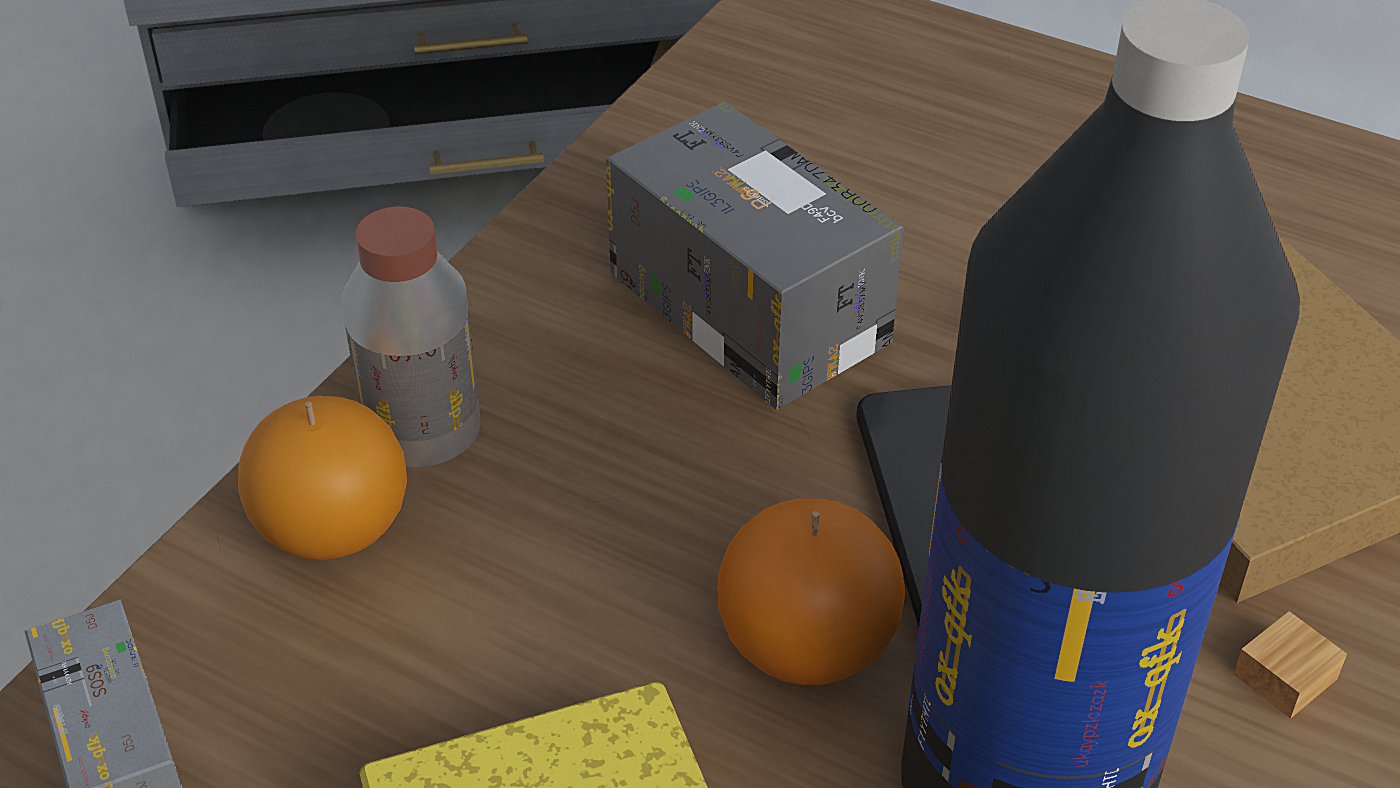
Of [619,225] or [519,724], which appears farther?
[619,225]

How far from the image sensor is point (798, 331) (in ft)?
2.545

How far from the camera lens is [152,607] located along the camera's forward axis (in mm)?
720

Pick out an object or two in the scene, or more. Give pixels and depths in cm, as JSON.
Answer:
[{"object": "block", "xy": [1289, 664], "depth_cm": 68.3}]

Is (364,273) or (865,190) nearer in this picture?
(364,273)

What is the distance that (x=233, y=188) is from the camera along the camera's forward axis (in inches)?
86.97

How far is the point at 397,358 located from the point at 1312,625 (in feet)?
1.203

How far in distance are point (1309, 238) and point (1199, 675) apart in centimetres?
27.6

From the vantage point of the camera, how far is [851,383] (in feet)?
2.662

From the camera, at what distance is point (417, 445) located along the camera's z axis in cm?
76.6

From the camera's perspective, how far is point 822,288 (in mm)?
770

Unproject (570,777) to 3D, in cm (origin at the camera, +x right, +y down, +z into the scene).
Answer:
(-4.3, 12.8, 62.6)

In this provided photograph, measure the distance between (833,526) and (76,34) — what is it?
7.427ft

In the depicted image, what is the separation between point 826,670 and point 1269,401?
0.218m

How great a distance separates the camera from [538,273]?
2.834 ft

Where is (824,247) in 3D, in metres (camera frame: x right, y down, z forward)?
(0.051, -0.060, 0.773)

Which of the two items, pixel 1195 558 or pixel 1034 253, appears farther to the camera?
pixel 1195 558

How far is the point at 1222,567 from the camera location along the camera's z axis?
55.0 centimetres
